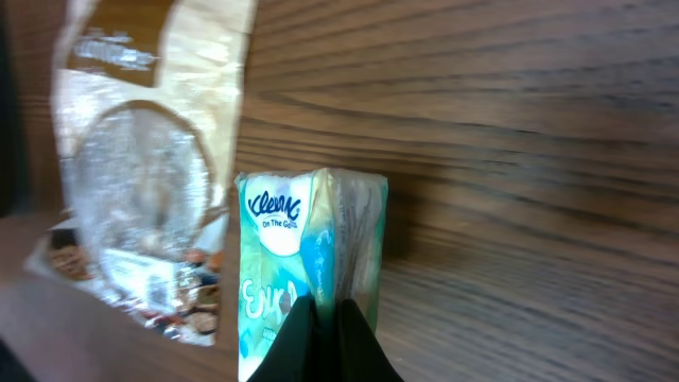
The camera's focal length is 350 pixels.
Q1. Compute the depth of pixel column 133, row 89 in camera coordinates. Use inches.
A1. Roughly 7.5in.

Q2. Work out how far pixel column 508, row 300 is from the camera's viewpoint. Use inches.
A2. Close to 4.9in.

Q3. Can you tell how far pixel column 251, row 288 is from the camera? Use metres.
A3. Around 0.116m.

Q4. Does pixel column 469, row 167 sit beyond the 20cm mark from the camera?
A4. no

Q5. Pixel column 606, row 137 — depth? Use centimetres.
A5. About 10.3cm from the camera.

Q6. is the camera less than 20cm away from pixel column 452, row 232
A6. yes

